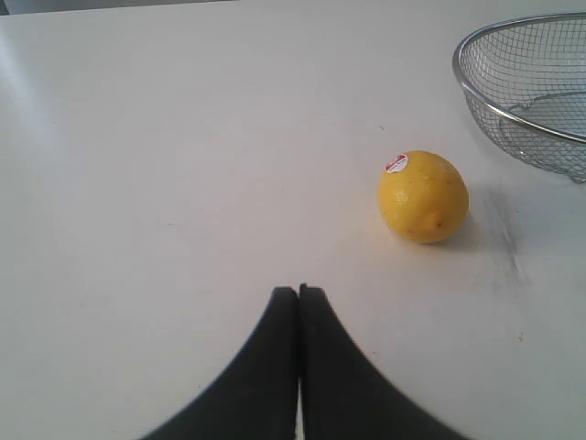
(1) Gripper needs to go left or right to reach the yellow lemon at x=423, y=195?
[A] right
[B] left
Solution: [A]
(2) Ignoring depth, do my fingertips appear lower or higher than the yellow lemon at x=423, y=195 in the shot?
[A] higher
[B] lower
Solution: [B]
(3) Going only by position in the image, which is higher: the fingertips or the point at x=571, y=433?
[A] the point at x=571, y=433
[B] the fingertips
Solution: [B]
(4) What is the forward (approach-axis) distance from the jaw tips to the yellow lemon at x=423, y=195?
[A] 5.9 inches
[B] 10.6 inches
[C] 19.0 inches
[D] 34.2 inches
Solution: [A]
